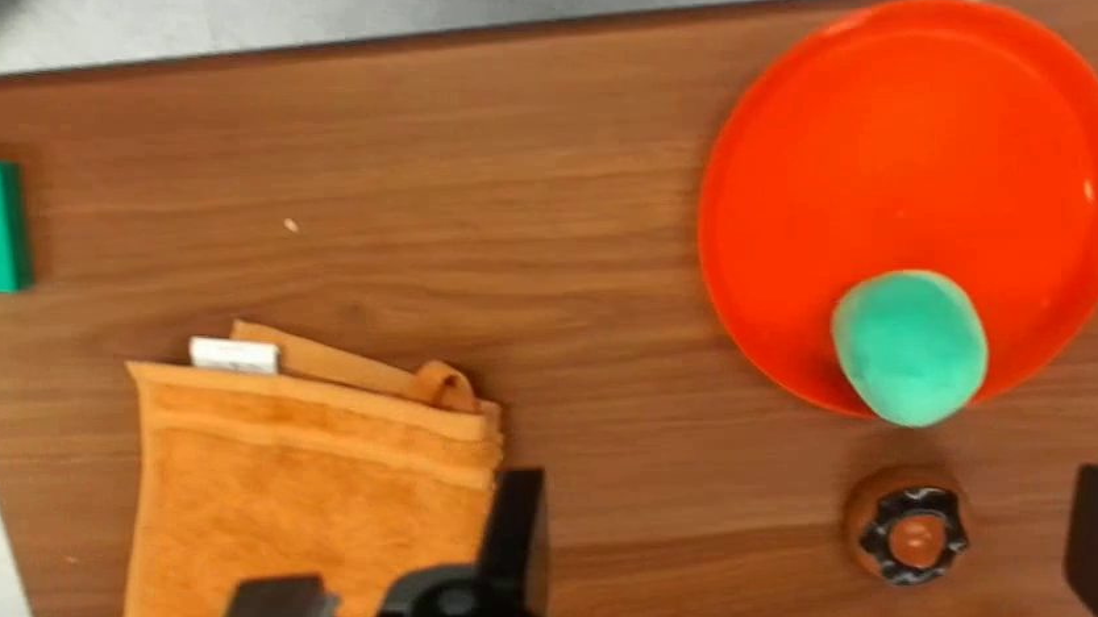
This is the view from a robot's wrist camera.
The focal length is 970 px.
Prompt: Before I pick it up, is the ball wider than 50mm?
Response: Yes.

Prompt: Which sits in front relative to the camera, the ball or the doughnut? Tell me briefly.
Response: The ball is in front.

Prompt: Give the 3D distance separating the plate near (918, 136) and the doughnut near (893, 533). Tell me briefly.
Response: Roughly 189mm.

